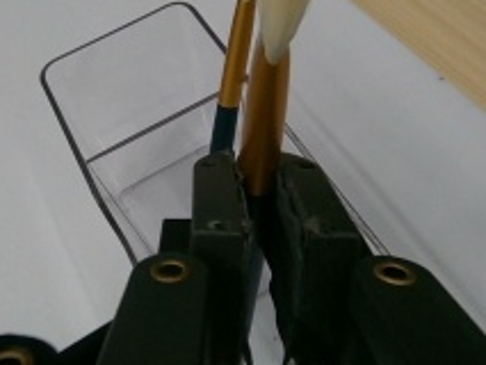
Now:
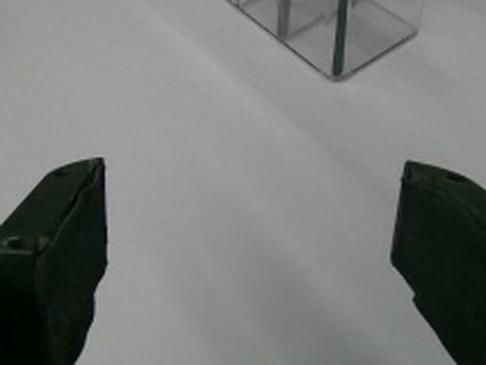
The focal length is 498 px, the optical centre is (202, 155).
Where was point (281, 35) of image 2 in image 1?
hidden
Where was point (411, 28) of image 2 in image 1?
hidden
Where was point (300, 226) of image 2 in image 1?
out of view
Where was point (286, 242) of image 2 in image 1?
out of view
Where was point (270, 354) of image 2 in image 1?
out of view
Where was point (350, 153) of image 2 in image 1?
out of view
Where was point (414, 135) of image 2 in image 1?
out of view
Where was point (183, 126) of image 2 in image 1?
out of view
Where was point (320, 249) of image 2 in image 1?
out of view
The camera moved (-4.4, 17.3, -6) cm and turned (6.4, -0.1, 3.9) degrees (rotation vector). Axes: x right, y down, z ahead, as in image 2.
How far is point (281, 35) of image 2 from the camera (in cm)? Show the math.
In image 1: hidden, so can't triangulate
Estimated depth ≈ 26.5 cm
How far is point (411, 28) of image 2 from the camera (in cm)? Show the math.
In image 1: hidden, so can't triangulate
Estimated depth ≈ 25.1 cm
